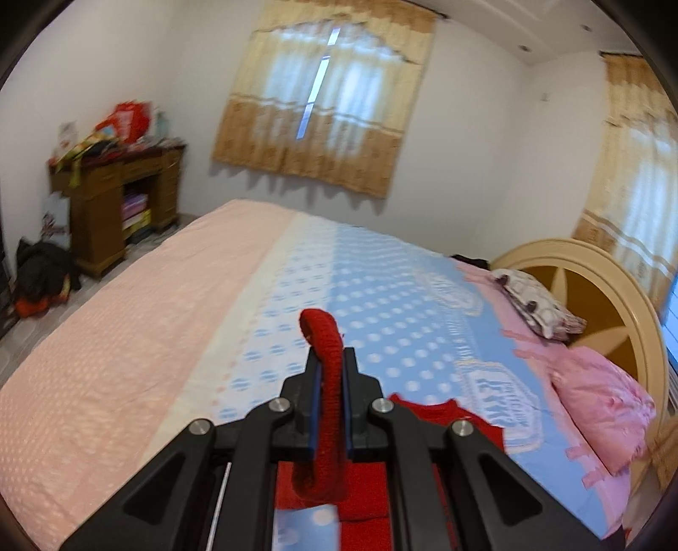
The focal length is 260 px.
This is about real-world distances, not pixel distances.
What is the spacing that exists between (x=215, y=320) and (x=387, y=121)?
1.907 meters

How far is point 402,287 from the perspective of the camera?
2.921 ft

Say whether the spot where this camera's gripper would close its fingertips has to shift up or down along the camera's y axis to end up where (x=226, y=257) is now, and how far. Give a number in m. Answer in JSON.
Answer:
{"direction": "up", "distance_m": 0.130}

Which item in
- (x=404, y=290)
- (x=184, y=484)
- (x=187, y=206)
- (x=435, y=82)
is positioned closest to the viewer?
(x=184, y=484)

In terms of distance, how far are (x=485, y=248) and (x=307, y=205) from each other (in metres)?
1.559

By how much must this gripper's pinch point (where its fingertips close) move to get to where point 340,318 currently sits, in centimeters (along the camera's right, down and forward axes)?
(2.4, 3.8, 51.3)

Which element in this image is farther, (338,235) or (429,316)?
(338,235)

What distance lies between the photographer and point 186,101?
59.40 inches

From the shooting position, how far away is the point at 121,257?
1363 millimetres

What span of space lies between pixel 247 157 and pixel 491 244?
82.98 inches

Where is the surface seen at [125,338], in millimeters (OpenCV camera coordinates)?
(-393, 93, 376)

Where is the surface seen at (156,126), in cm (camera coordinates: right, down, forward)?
(-145.5, -136.1, 147.3)

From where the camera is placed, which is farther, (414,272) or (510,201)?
(510,201)

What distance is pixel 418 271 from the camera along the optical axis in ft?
3.536

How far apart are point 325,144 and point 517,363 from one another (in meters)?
1.848

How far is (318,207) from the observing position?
2072 millimetres

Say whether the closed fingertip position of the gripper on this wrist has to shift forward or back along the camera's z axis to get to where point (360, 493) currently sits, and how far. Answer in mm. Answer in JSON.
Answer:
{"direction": "forward", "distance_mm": 154}

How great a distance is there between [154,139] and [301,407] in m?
2.298

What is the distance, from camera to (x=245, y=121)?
1.630 m

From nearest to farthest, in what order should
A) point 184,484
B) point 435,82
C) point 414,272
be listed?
point 184,484 → point 414,272 → point 435,82

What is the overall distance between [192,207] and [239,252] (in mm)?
1694

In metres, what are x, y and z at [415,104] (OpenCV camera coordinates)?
(0.675, -1.471, 1.589)

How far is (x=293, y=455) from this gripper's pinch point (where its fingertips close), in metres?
0.070

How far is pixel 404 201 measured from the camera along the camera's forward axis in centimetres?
201.4

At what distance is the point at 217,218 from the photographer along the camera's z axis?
0.960 m

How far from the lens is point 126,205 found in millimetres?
1291
